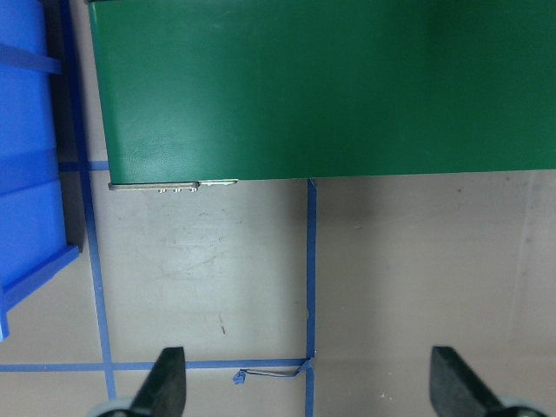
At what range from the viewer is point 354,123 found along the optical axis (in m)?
0.351

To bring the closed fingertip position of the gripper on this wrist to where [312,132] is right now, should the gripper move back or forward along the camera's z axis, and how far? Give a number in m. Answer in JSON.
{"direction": "forward", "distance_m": 0.191}

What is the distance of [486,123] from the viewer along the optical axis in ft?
1.161

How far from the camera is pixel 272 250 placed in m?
0.451

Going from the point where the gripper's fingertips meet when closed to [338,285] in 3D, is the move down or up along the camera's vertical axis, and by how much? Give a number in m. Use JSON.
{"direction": "down", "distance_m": 0.029}

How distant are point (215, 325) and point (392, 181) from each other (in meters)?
0.260

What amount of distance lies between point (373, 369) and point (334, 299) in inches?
4.17

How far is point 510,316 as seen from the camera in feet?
1.563

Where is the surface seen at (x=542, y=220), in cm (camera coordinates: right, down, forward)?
(29.3, 1.1, 44.9)

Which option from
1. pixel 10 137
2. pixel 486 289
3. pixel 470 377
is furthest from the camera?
pixel 486 289

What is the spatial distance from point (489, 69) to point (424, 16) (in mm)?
73

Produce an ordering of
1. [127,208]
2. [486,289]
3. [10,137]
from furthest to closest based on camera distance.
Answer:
[486,289] > [127,208] > [10,137]

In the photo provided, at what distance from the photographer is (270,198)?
1.433 feet

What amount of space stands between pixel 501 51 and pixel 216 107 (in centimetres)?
24.7

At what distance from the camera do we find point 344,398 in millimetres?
496

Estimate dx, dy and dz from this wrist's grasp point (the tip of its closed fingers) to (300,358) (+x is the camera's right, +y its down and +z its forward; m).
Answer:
(0.011, 0.120, 0.322)

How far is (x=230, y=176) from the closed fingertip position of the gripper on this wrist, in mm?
223

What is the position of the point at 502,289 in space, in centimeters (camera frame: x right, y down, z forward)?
(25.8, 9.3, 46.8)

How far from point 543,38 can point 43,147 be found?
0.462 meters

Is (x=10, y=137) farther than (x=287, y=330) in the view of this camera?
No

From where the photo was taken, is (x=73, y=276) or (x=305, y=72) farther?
(x=73, y=276)

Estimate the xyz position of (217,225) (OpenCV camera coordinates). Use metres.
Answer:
(-0.069, 0.017, 0.442)

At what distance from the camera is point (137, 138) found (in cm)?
34.9

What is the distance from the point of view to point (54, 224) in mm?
410

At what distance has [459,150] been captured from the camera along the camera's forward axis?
358 mm

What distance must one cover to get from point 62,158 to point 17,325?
206mm

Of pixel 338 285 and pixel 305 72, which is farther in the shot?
pixel 338 285
